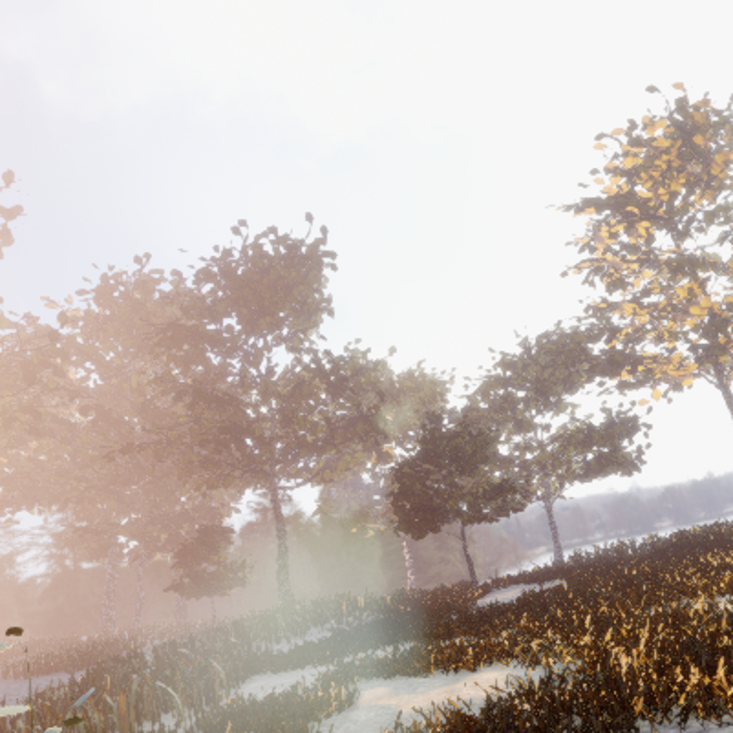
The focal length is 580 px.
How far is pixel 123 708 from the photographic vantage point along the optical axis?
410 inches

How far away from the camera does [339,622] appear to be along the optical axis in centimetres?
2642

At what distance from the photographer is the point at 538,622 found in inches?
516

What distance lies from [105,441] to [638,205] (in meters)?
46.2

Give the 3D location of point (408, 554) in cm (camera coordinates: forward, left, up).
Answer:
(5090, -384, -1723)

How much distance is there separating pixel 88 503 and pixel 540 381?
4189 centimetres

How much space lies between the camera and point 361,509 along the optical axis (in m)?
52.2

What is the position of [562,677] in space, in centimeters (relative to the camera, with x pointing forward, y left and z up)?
(777, -282, -448)

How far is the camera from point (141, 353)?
5754cm

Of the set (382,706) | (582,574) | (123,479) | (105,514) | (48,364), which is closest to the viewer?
(382,706)

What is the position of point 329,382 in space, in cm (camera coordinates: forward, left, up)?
(3914, 238, -136)

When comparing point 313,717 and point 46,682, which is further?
point 46,682

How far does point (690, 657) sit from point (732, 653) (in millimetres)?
757

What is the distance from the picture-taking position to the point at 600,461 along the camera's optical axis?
42.6m

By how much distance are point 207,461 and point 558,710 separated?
32.7m

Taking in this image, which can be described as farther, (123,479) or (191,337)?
(123,479)

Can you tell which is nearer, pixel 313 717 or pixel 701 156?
pixel 313 717

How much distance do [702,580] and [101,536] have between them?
52.3 metres

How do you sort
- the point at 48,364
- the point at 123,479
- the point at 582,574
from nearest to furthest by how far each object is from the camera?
the point at 582,574
the point at 48,364
the point at 123,479

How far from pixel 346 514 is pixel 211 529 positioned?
1202 cm

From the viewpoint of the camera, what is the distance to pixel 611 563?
25.9 m

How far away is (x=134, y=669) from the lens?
18.8m

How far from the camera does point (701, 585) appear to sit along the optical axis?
520 inches
